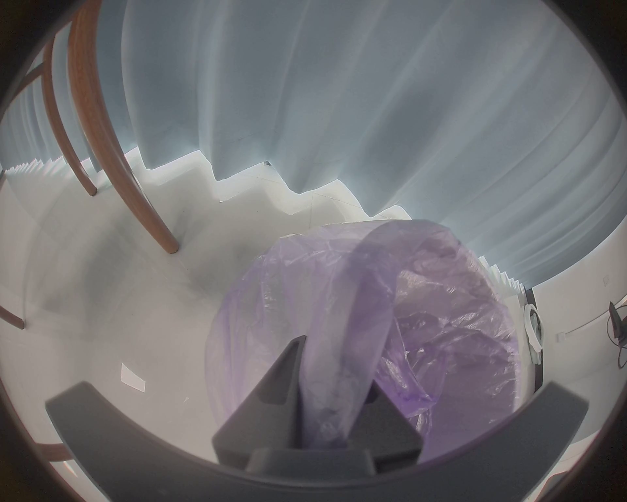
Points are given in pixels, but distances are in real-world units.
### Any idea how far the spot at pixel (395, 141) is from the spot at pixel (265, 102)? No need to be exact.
approx 28 centimeters

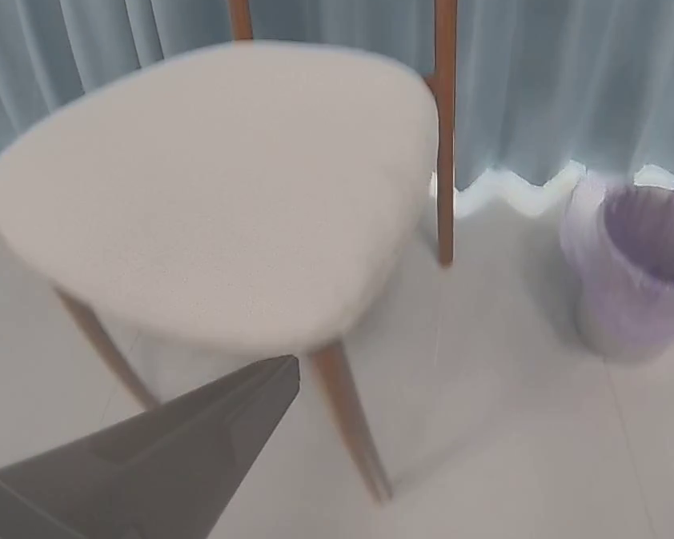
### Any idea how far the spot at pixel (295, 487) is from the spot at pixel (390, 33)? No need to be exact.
approx 76 centimeters

